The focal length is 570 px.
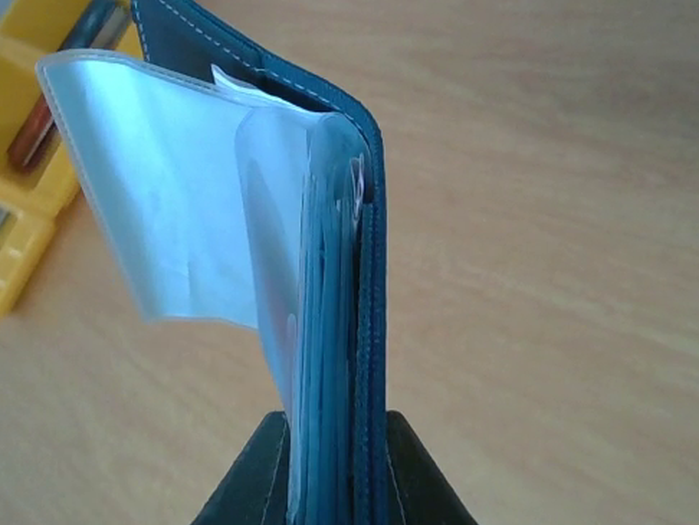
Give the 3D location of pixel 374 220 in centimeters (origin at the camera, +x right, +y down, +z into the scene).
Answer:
(0.3, -0.6, 7.8)

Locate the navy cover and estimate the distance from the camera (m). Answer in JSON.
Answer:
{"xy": [370, 331], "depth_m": 0.073}

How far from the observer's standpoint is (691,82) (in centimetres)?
33.1

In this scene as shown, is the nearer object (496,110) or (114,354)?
(496,110)

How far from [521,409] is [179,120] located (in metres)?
0.267

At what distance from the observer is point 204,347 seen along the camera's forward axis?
432 mm

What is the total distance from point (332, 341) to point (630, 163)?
0.319 metres

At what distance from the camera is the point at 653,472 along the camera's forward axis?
29.0 cm

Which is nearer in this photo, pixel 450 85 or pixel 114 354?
pixel 450 85

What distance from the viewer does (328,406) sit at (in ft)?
0.228

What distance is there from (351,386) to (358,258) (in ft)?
0.055

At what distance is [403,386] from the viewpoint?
14.05 inches

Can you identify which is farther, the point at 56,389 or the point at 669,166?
the point at 56,389

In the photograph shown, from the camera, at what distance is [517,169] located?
36.3 cm

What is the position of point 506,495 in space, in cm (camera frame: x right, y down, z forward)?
(8.6, 12.7, 31.6)

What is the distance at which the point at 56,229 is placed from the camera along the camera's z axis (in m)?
0.546

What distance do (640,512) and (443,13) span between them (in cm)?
34.6

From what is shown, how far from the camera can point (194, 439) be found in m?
0.413
